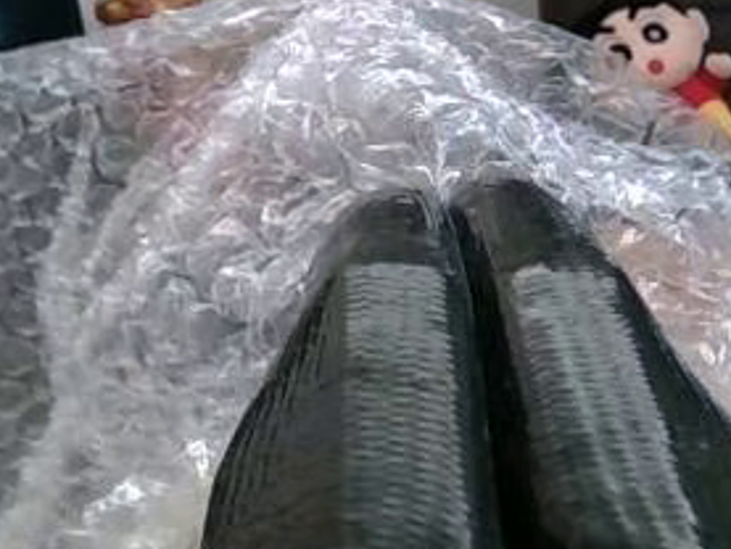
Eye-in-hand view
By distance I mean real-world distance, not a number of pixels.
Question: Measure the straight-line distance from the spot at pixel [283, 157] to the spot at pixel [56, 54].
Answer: Looks like 0.084 meters.

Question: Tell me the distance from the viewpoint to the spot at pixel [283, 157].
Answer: 0.135 meters, roughly.

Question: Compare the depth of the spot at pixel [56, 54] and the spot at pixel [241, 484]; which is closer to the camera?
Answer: It looks like the spot at pixel [241, 484] is nearer.

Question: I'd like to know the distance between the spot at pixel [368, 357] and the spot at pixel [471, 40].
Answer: About 0.097 meters, straight-line.

